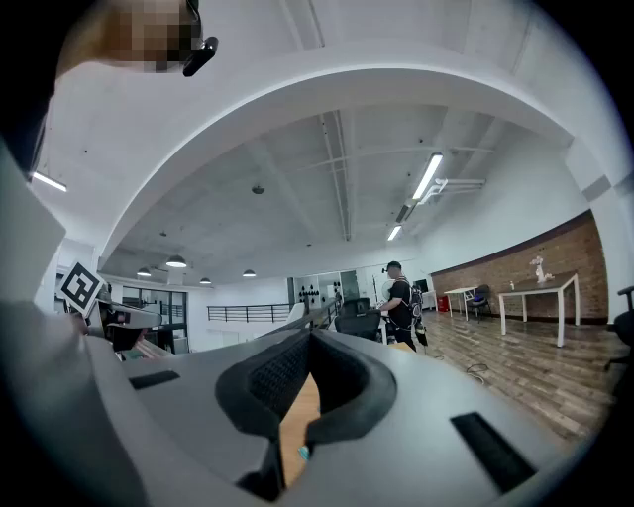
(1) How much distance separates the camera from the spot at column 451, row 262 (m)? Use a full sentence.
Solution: Looking through the camera, the spot at column 451, row 262 is about 3.299 m away.
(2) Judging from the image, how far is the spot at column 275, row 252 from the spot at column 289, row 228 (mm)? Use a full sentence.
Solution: In the real scene, the spot at column 275, row 252 and the spot at column 289, row 228 are separated by 1527 mm, point to point.
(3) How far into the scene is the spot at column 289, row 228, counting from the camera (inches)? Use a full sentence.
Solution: Seen from the camera, the spot at column 289, row 228 lies at a depth of 182.1 in.
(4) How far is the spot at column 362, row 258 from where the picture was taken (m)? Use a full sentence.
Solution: The z-distance from the camera to the spot at column 362, row 258 is 5.328 m.
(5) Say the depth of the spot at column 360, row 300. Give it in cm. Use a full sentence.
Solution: Along the camera's viewing axis, the spot at column 360, row 300 is 141.5 cm out.
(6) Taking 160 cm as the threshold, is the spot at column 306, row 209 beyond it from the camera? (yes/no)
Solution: yes
